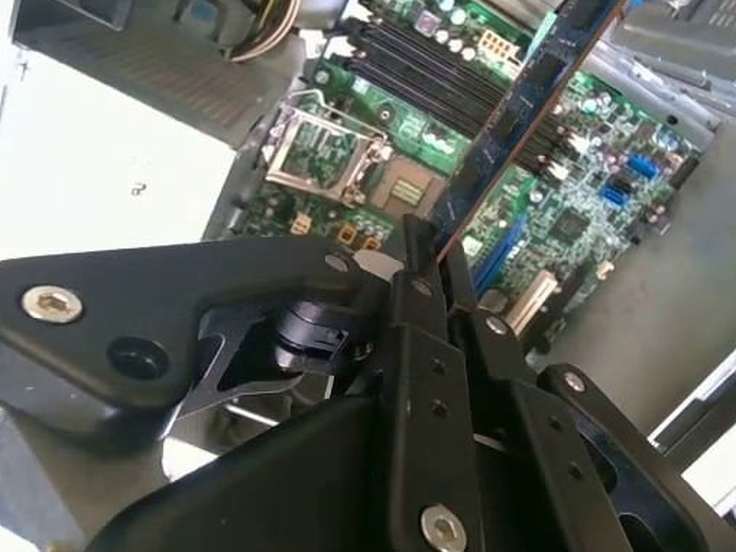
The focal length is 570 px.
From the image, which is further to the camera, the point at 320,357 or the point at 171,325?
the point at 320,357

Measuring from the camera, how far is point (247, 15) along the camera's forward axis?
33.5 centimetres

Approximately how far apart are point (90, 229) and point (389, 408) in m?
0.197

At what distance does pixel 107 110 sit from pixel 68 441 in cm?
17.5

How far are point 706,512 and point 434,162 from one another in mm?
299

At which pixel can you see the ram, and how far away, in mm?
(537, 85), 139 mm

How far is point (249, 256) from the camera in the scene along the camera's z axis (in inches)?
3.96

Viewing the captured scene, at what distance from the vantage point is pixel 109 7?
7.85 inches

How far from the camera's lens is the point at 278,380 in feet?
0.347

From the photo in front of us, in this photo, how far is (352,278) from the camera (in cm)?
11.3

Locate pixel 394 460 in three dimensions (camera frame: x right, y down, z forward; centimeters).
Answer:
(0.3, 2.2, 6.9)

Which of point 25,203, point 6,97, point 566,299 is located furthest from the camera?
point 566,299

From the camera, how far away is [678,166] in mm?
360

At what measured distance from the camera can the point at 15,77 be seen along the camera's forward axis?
207 millimetres

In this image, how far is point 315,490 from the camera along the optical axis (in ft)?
0.230

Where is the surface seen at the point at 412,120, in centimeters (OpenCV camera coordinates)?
(2.8, -9.6, 35.3)

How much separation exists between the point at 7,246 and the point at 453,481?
9.26 inches

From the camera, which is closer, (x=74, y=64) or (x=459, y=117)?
(x=74, y=64)
